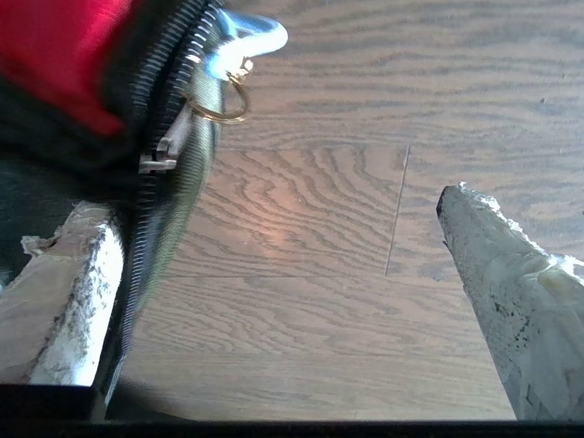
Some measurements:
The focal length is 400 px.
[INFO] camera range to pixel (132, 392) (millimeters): 487
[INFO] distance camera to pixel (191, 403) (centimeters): 51
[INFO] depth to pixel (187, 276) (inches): 14
